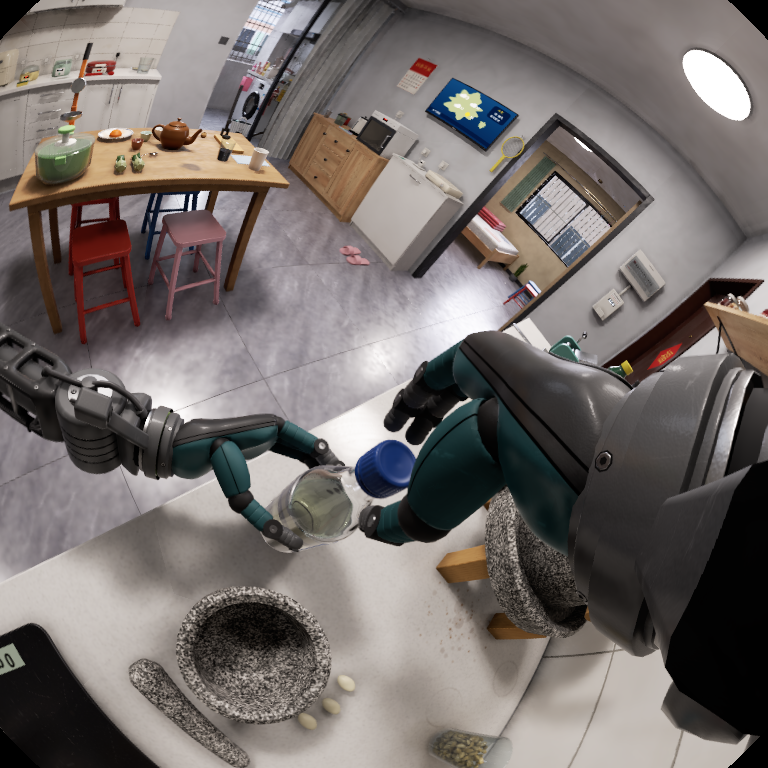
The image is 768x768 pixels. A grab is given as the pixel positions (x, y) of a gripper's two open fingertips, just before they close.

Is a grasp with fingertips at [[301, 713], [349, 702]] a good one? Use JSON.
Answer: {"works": false, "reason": "blocked"}

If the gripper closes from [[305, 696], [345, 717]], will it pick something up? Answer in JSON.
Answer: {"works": true}

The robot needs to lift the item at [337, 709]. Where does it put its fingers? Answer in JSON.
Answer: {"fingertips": [[319, 714], [338, 693]]}

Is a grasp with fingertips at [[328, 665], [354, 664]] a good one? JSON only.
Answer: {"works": false, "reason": "misses"}

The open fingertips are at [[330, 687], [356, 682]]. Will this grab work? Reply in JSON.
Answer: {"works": true}

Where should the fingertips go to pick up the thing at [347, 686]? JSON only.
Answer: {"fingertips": [[334, 693], [352, 669]]}

